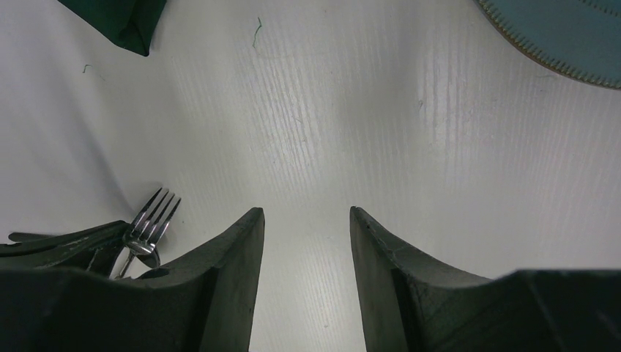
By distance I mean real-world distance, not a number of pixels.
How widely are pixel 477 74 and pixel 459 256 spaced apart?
0.126 meters

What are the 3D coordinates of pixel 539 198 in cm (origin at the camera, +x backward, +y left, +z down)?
(-19.4, -14.2, 1.3)

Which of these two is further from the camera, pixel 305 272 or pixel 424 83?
pixel 305 272

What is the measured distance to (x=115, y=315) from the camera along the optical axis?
0.041m

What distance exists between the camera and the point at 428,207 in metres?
0.214

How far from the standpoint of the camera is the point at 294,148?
217 mm

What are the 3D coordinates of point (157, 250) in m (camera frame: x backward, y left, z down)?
(-0.299, 0.143, 0.069)

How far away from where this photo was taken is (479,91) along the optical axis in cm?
17.4

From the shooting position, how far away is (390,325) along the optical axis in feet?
0.242

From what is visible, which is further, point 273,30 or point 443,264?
point 273,30

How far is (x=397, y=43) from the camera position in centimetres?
17.3

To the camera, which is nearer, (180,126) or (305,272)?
(180,126)

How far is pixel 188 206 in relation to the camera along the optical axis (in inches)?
10.44

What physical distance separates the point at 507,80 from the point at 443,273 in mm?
144

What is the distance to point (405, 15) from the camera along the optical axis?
16.6 centimetres

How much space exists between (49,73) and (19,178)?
5.11 inches

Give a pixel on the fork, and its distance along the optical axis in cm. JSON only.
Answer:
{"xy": [151, 217], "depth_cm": 27.2}

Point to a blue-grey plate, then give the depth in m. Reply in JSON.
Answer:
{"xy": [564, 33], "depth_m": 0.139}

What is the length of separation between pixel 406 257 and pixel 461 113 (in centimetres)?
12.8
